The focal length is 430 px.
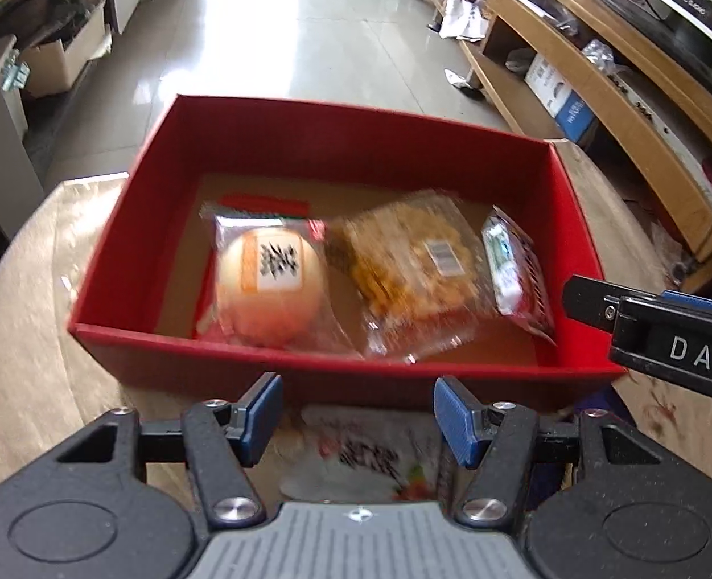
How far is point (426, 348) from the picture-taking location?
0.22 meters

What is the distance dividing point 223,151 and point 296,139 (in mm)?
54

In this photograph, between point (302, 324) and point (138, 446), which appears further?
point (302, 324)

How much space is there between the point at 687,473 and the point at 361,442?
17.3cm

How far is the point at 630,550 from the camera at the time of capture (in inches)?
1.67

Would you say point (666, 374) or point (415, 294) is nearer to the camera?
point (666, 374)

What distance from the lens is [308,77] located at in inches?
33.82

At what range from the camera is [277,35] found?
95.7 cm

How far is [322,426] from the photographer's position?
21.7cm

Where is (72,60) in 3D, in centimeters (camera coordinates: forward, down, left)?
(53.0, -39.3, 49.1)

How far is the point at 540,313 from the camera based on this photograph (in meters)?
0.24

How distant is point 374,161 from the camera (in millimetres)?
291

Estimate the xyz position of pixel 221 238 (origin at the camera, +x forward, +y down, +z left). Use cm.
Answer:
(20.9, -2.6, 6.9)

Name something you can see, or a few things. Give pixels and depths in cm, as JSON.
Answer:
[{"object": "wooden TV stand", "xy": [611, 78], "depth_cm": 49.2}, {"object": "red box", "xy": [345, 116], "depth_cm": 26.3}]

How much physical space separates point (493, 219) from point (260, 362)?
17.2 centimetres

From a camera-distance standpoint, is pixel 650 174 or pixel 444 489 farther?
pixel 650 174

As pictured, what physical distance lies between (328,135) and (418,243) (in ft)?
0.33

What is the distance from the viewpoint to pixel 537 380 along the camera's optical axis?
18.0 centimetres
